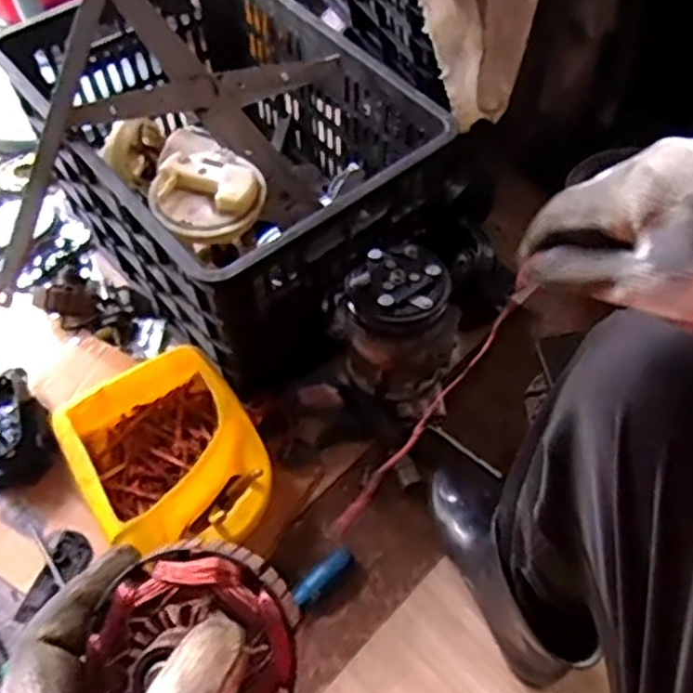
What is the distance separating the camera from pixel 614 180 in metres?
0.314

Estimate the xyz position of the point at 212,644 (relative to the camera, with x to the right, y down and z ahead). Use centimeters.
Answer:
(-4.3, 9.5, 25.4)

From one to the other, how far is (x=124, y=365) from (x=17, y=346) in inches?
5.83

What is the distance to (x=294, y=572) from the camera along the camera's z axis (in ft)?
2.755

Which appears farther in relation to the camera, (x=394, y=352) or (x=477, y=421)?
(x=477, y=421)

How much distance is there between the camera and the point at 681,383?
1.243 ft

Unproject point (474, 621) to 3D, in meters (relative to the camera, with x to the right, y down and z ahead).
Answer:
(0.137, 0.290, 0.810)

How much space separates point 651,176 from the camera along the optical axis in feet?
0.973

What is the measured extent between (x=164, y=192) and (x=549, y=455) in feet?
1.709

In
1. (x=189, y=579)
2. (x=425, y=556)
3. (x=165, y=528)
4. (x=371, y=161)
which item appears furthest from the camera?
(x=371, y=161)

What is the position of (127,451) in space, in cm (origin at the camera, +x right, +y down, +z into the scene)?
(-24.8, 11.8, 88.9)

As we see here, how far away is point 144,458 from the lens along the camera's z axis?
0.878 metres

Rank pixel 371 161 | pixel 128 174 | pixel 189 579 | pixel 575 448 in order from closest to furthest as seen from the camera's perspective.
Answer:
pixel 189 579
pixel 575 448
pixel 371 161
pixel 128 174

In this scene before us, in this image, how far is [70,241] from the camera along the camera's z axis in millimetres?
1055

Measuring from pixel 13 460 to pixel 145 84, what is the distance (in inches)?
17.13

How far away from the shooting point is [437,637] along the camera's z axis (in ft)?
2.648

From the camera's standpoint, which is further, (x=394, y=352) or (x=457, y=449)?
(x=457, y=449)

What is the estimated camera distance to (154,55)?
82.3 cm

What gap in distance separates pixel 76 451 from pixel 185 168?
0.322m

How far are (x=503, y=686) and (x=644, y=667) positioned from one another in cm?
41.5

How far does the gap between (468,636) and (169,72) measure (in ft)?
2.272

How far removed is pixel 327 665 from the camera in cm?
79.1
